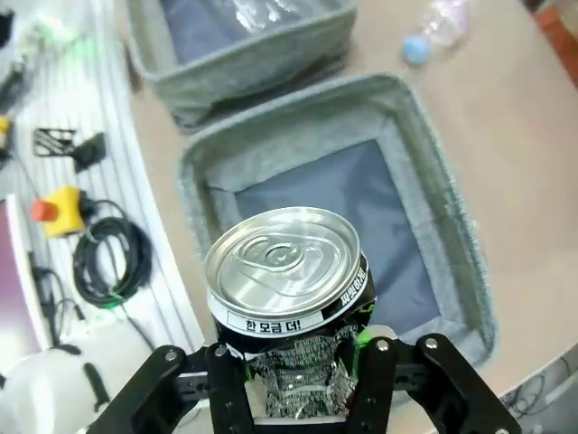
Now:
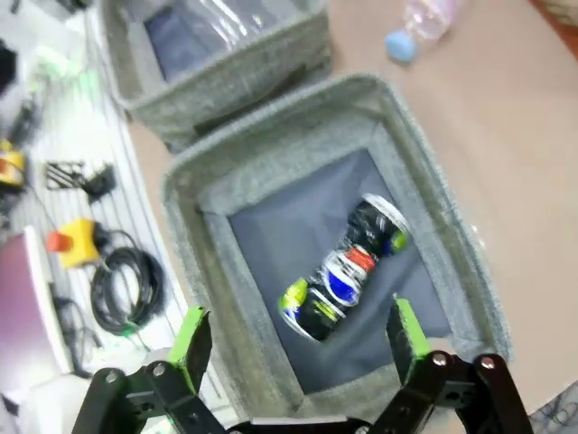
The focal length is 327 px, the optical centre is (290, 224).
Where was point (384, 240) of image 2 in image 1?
moved
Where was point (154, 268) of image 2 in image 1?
[142, 240]
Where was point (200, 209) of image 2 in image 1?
[208, 184]
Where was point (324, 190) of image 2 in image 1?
[332, 176]
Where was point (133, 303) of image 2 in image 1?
[118, 275]
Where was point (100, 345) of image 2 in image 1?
[83, 318]
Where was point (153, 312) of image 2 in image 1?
[138, 284]
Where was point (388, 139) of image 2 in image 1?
[397, 134]
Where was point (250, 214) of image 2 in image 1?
[257, 193]
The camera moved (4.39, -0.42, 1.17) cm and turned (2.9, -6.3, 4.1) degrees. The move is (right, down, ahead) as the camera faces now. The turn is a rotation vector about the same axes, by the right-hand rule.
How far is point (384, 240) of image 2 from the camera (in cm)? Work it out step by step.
Same point in image 1: it moved, so can't triangulate
Estimated depth ~ 26.2 cm
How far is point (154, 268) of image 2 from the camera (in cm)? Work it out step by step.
Same point in image 1: (142, 240)
Lens distortion: too large to triangulate
Estimated depth ~ 51.3 cm
